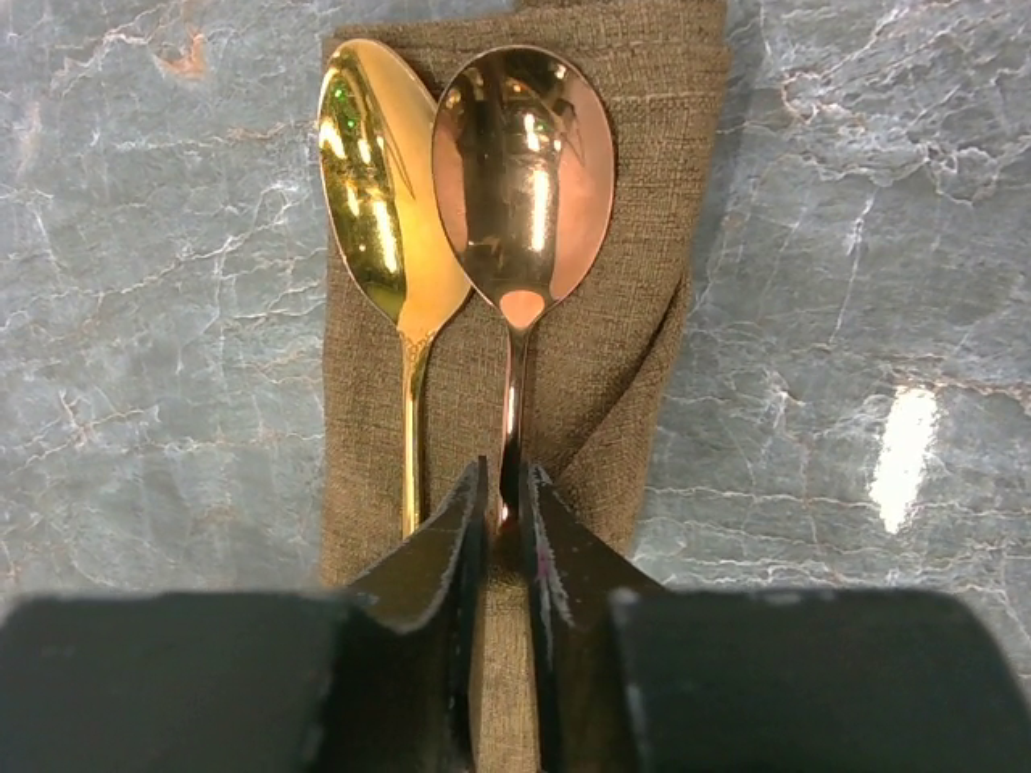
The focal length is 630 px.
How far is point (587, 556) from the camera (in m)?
0.090
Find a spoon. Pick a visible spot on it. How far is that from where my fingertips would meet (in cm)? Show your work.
Where the fingertips would meet: at (504, 476), depth: about 14.9 cm
Spoon: at (377, 108), depth: about 14.0 cm
Ahead = object depth - fingertip depth = 14.0 - 14.9 = -0.9 cm
Right of the fingertips: about -2.8 cm
Down from the fingertips: about -8.3 cm
Total distance = sqrt(ahead^2 + right^2 + down^2) = sqrt((-0.9)^2 + (-2.8)^2 + (-8.3)^2) = 8.8 cm
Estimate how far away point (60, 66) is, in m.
0.205
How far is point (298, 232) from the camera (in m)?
0.185
